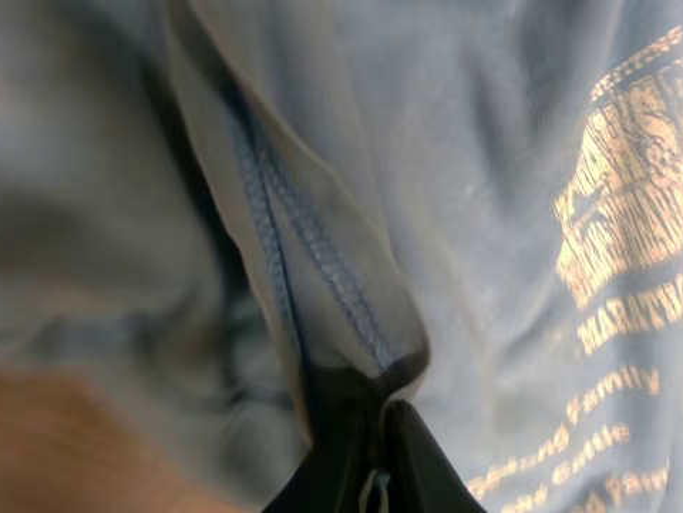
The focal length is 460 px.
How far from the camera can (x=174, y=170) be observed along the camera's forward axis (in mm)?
111

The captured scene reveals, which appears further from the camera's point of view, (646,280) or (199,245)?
(646,280)

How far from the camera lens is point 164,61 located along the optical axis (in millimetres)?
104

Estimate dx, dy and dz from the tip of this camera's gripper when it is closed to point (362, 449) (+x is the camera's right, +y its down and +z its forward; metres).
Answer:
(-0.004, -0.002, -0.018)

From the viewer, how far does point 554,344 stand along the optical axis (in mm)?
150

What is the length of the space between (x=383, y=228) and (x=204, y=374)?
0.06 meters

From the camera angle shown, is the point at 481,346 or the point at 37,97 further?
the point at 481,346

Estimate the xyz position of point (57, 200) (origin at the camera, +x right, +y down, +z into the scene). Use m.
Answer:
(-0.063, -0.013, 0.108)

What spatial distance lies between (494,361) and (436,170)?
0.07 meters

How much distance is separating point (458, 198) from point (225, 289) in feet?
0.22

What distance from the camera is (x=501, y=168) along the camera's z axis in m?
0.12

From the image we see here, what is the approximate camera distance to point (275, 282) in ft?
0.38

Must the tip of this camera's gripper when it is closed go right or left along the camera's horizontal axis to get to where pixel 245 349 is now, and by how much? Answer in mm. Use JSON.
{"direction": "left", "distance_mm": 32}

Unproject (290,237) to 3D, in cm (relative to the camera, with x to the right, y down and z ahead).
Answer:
(-1.2, -0.5, 11.3)

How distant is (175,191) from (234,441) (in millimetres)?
67

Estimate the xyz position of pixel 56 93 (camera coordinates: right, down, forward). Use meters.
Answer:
(-0.061, -0.035, 0.104)

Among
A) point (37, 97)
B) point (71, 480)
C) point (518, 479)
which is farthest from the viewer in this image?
point (518, 479)

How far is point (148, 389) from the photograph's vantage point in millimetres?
121

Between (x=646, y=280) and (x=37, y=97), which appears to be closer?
(x=37, y=97)

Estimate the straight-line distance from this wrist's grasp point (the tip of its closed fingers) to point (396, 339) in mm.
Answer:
33

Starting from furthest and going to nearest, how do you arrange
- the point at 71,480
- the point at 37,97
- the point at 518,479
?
1. the point at 518,479
2. the point at 71,480
3. the point at 37,97

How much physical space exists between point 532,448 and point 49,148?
0.546ft

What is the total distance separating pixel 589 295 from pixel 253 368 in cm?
10.9

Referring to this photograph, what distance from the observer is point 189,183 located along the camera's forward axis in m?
0.11

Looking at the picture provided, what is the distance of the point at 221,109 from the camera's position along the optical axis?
105 millimetres

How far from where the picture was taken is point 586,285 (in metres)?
0.14

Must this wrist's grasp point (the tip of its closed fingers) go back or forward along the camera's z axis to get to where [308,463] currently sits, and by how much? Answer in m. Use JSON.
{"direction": "back", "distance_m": 0.029}
